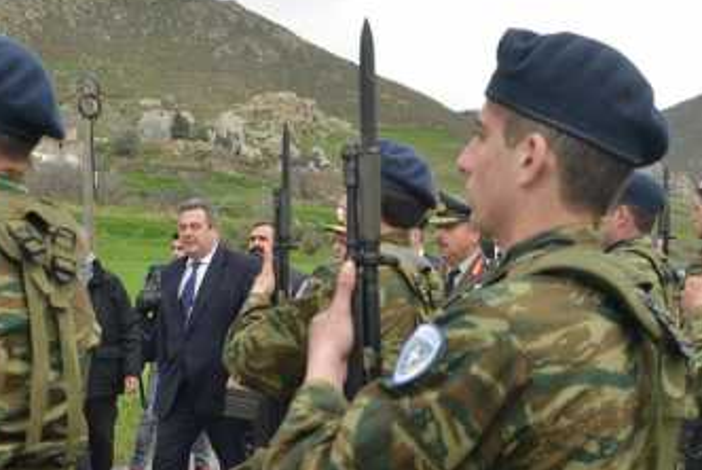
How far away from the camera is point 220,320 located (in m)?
6.57

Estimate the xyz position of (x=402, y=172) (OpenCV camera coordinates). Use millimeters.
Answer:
(165, -198, 3649)

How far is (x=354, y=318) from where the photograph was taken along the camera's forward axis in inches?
82.9

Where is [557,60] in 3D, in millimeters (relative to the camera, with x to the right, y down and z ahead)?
(359, -303, 2007)

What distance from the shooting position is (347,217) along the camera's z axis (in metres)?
2.45

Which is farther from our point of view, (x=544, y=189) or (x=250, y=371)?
(x=250, y=371)

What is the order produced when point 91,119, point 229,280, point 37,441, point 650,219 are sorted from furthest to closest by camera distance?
point 91,119, point 229,280, point 650,219, point 37,441

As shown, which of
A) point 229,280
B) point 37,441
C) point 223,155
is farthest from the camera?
point 223,155

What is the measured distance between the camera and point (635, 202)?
5.44 metres

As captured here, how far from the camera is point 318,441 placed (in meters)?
1.75

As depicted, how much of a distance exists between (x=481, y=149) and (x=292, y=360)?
147 centimetres

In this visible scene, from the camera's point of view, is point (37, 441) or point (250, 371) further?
point (250, 371)

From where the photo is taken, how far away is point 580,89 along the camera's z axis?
199cm

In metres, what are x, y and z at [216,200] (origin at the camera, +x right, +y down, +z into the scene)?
(-5.62, -1.45, 47.69)

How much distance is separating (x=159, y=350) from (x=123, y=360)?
93 centimetres

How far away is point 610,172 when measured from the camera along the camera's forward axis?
202 cm

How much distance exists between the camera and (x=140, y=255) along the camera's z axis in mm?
29014

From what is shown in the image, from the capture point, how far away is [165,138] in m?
72.0

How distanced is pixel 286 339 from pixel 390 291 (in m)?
0.34

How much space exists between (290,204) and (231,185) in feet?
176

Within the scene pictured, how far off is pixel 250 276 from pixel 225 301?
25cm

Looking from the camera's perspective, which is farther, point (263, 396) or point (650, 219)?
point (650, 219)

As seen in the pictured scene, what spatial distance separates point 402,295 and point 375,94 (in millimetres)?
1088
